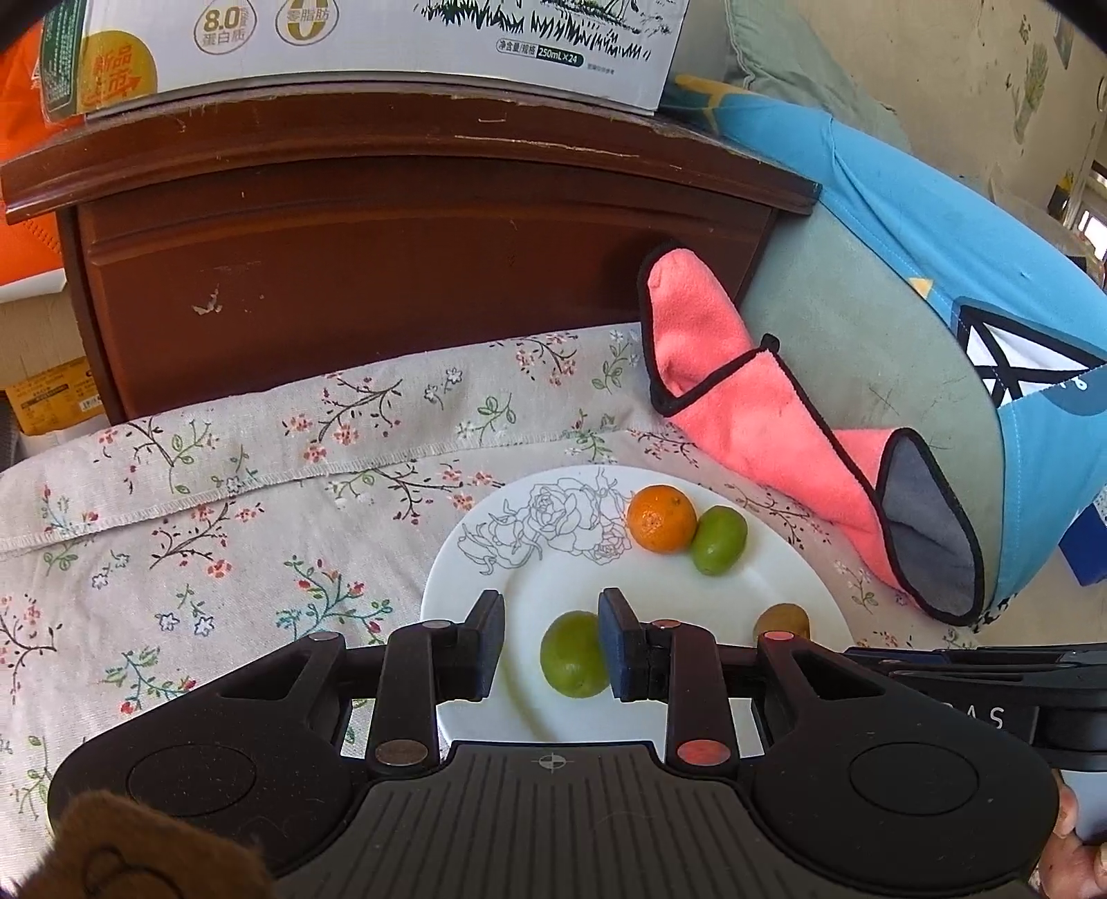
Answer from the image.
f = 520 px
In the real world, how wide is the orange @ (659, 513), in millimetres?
~34 mm
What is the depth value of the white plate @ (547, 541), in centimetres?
~24 cm
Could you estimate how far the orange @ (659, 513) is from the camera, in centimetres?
~24 cm
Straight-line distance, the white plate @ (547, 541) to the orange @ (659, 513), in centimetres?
~5 cm
